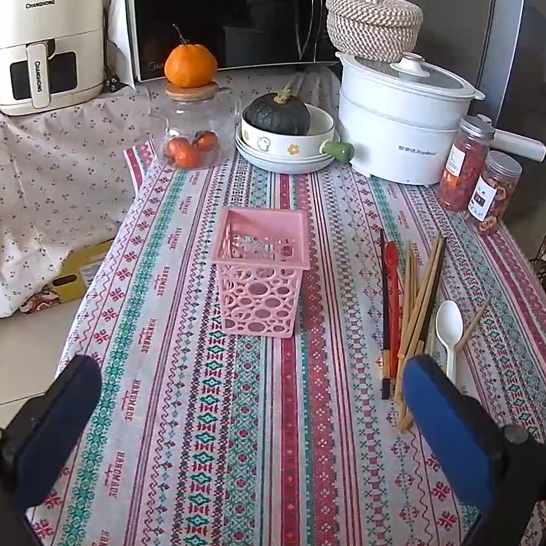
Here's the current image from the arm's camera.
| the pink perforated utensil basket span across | 7 cm |
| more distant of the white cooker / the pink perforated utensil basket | The white cooker |
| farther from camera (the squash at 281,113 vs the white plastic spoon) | The squash |
